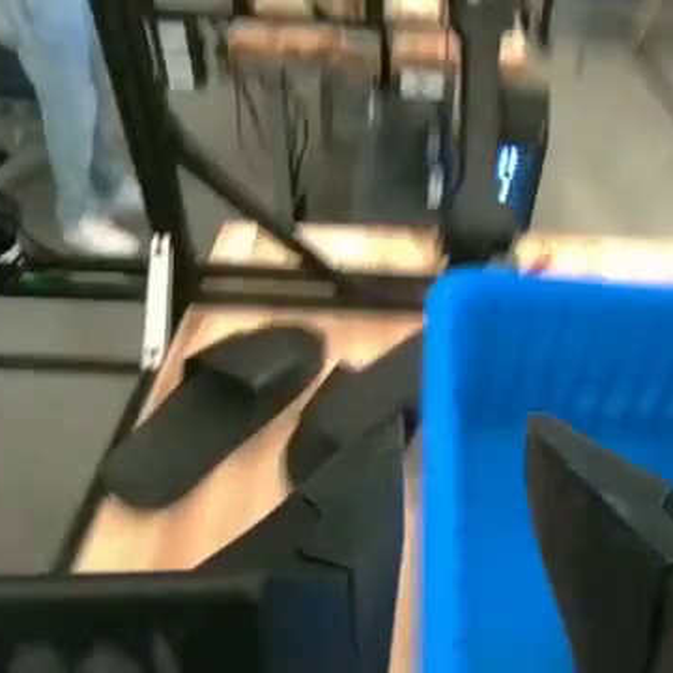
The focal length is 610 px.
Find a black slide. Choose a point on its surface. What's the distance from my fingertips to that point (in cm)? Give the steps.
Where the fingertips would meet: at (478, 436), depth ≈ 10.9 cm
Black slide: at (249, 372), depth ≈ 62.8 cm
Forward = object depth − fingertip depth = 62.8 − 10.9 = 51.9 cm
Right of the fingertips ≈ -18.5 cm
Down from the fingertips ≈ 2.3 cm
Distance = √(forward² + right² + down²) = √(51.9² + (-18.5)² + 2.3²) = 55.1 cm
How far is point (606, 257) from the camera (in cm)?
89.3
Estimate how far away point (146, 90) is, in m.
0.59
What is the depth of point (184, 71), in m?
1.67
